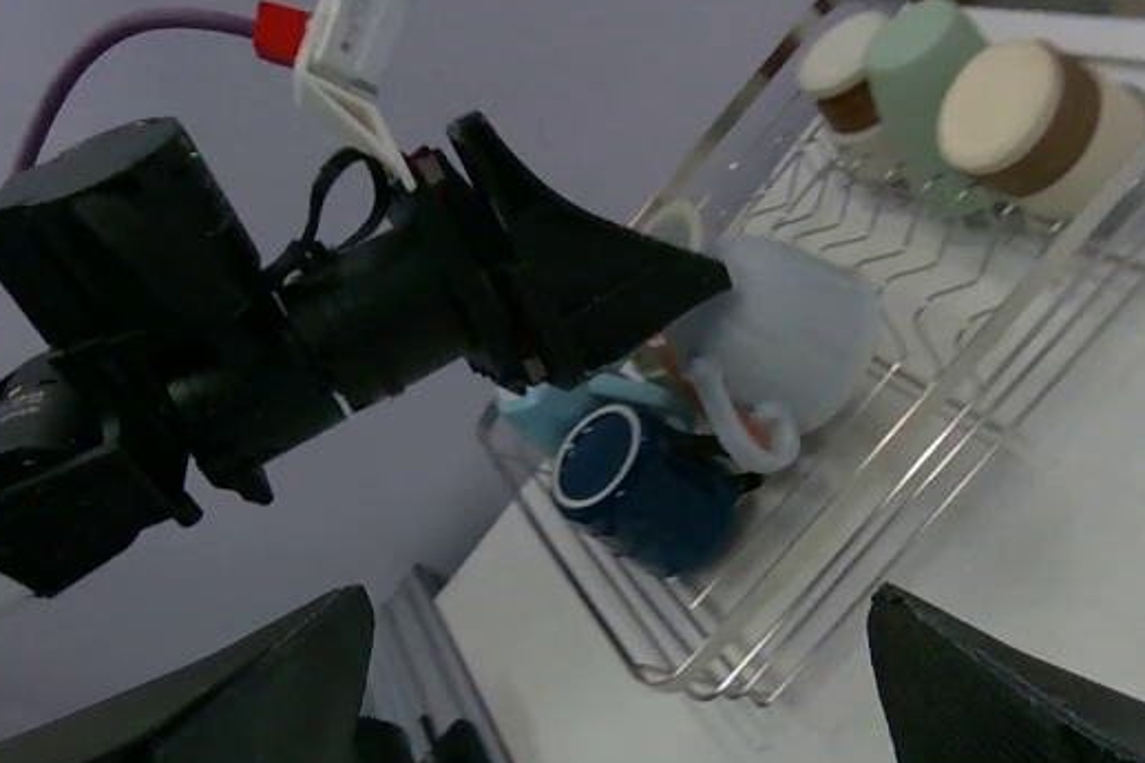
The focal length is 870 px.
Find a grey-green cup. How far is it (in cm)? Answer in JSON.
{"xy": [922, 49], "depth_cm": 46.1}
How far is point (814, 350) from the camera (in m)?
0.379
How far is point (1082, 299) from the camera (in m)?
0.480
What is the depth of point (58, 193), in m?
0.249
